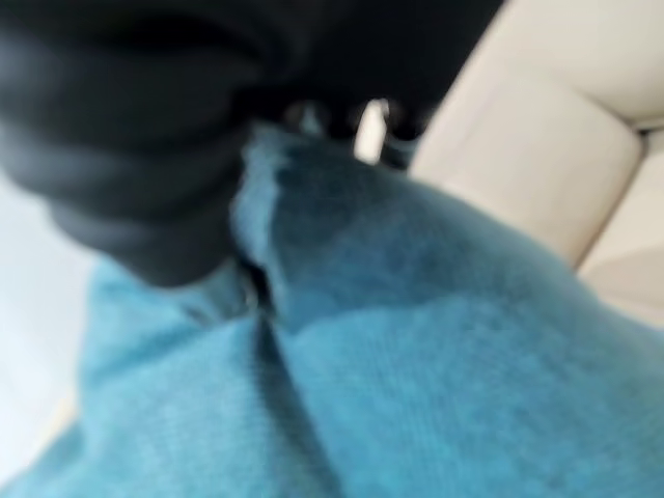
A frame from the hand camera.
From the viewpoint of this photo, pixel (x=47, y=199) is 6.1 cm away.
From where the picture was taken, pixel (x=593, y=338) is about 8.6 cm away.
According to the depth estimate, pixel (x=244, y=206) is 9.7 cm from the camera.
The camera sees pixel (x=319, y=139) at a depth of 10.2 cm.
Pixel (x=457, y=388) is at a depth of 8.4 cm.
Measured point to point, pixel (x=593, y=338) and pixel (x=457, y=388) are 3.9 cm apart.
